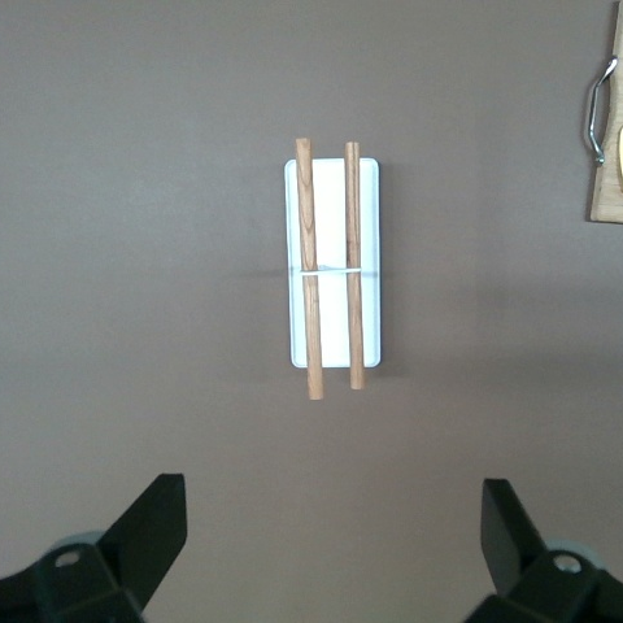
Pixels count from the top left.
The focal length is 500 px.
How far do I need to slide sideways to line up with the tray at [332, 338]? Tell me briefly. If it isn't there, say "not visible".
Looks like 1.1 inches left.
